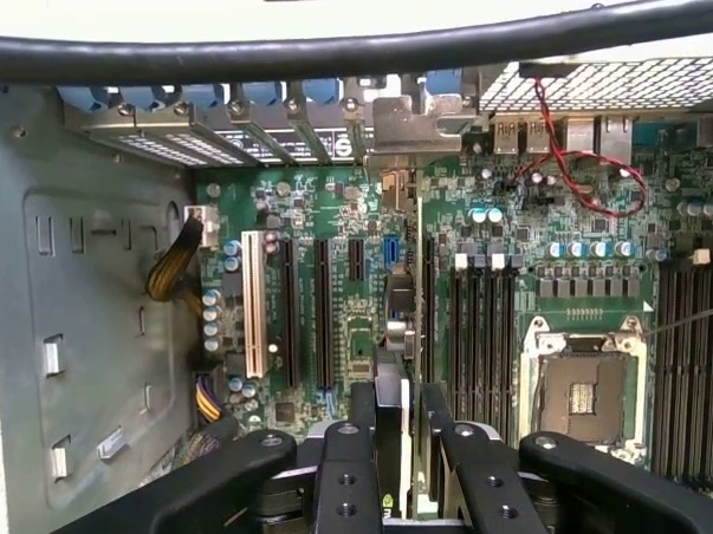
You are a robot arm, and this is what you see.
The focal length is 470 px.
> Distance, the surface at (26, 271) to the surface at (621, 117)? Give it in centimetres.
27.0
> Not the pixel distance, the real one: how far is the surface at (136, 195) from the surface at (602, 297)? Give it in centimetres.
26.2
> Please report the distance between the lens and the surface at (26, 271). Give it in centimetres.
15.2
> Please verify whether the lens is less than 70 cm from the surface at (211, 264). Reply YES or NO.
YES
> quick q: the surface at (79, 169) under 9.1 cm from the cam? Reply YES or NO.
NO
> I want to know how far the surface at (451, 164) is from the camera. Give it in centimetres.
27.3
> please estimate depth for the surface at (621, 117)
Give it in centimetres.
23.7
